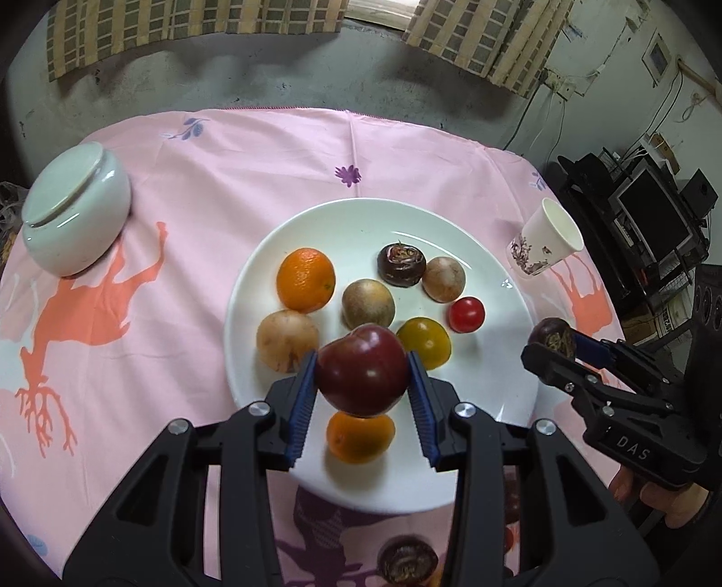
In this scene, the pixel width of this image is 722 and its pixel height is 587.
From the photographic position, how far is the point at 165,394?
149 mm

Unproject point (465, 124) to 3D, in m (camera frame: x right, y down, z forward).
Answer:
(0.387, -0.605, 0.855)

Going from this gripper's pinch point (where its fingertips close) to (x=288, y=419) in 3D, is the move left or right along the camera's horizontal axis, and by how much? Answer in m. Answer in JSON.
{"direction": "left", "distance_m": 0.021}

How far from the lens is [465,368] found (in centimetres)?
21.9

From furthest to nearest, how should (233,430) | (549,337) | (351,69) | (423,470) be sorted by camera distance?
(351,69) > (423,470) > (549,337) > (233,430)

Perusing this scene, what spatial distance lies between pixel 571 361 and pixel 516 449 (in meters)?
0.097

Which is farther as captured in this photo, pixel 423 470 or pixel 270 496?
pixel 423 470

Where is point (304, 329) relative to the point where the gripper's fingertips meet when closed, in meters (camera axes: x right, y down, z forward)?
(-0.035, -0.009, 0.038)

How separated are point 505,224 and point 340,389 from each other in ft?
1.109

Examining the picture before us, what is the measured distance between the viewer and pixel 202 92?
1.895ft

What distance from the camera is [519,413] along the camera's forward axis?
0.185 m

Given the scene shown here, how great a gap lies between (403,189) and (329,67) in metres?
0.631

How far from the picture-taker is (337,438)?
0.471ft

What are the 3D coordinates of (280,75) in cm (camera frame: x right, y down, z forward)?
(-23.4, -62.1, 61.3)

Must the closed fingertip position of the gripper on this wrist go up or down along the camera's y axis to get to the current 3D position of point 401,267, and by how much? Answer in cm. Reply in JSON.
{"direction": "up", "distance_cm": 5.2}

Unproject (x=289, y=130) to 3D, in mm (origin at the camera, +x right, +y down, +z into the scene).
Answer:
(-93, -202, 309)

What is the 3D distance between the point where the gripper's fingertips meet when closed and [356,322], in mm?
67

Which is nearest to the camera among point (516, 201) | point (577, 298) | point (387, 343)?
point (387, 343)

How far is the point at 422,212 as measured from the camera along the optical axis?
264 mm

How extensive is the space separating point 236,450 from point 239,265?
0.184 m

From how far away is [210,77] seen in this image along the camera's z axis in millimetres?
546

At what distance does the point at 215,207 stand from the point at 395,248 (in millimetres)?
173

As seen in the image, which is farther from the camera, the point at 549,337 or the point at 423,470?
the point at 423,470

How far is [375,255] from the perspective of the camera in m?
0.251

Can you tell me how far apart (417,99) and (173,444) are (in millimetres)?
1001

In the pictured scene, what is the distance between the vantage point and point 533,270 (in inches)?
11.20

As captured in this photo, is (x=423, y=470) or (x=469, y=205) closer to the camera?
(x=423, y=470)
